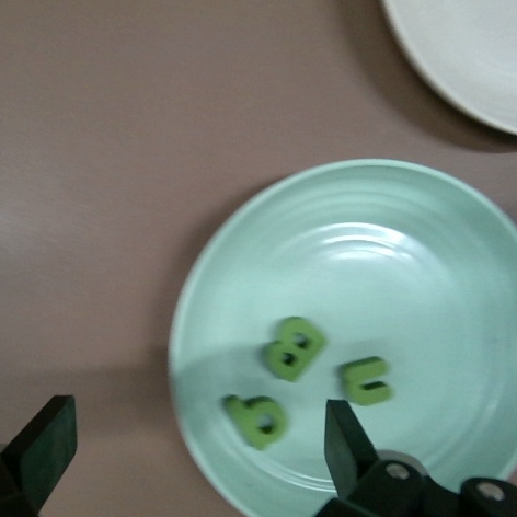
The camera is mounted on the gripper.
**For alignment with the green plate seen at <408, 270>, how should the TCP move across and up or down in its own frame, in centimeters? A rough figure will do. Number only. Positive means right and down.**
(11, -5)

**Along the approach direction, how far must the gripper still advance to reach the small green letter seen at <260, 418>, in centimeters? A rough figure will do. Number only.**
6

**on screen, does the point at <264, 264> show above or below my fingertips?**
above

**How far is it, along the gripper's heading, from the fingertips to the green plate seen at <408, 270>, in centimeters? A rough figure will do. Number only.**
7

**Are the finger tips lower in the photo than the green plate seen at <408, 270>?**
yes

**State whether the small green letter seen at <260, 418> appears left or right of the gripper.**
right

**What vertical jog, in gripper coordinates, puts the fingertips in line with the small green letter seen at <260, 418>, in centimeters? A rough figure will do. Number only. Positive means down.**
3

